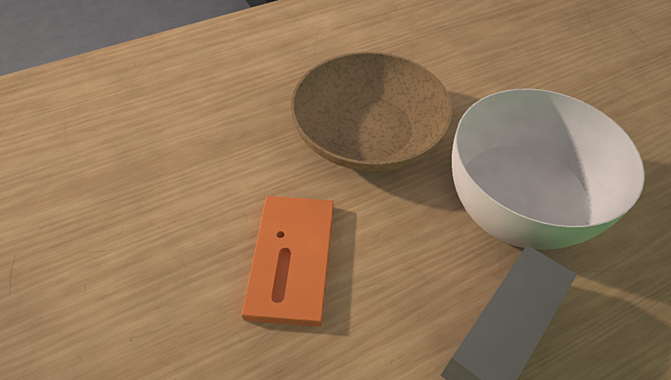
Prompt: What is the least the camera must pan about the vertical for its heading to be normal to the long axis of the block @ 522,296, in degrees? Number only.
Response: 51

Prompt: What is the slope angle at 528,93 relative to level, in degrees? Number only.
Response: 87

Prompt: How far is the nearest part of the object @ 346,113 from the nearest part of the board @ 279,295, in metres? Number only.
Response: 0.029

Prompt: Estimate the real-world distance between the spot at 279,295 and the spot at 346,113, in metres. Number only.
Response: 0.194

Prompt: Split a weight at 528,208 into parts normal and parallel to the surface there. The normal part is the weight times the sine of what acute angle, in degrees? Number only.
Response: 90

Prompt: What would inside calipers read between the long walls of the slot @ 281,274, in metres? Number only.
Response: 0.009

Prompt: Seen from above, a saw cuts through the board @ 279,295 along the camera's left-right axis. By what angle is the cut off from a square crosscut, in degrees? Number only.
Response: 5

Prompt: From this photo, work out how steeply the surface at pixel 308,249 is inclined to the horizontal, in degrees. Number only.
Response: 0

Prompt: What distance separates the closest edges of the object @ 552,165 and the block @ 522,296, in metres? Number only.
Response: 0.006

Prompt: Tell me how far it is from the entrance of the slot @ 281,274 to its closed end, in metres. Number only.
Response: 0.006

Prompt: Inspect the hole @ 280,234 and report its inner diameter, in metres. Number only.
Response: 0.006

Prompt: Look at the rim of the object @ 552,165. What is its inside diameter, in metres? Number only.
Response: 0.134

